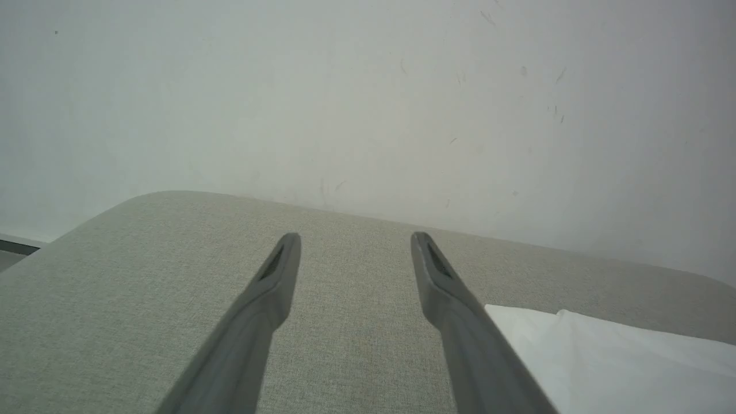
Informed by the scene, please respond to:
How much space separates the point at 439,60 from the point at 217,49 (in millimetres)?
423

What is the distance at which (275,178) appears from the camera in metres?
0.64

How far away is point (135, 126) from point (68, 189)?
0.913ft

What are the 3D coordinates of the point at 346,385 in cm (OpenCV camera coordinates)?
(-1.6, 12.7, 21.4)

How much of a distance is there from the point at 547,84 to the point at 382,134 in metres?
0.32

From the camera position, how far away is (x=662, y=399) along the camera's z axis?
229 millimetres

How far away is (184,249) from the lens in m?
0.33

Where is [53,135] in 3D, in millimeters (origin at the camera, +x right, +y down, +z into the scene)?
(-728, -194, 613)

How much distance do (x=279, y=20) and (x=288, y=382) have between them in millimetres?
579

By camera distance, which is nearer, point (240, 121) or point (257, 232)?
point (257, 232)

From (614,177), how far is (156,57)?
95.1 cm

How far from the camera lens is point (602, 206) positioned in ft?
1.89

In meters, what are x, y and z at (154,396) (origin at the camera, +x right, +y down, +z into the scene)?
(-0.146, 0.121, 0.185)

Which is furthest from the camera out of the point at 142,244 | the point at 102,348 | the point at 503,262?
the point at 503,262

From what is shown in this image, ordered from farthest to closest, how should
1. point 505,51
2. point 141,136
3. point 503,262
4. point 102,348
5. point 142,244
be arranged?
1. point 141,136
2. point 505,51
3. point 503,262
4. point 142,244
5. point 102,348

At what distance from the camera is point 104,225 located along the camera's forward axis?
35.8cm

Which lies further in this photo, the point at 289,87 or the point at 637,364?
the point at 289,87

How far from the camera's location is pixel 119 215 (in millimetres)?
384

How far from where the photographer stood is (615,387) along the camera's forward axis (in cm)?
23.9

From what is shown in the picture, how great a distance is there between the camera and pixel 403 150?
0.58 metres

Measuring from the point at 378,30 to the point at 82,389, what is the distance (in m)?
0.60

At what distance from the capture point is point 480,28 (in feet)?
1.59

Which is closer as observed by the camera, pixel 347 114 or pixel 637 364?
pixel 637 364
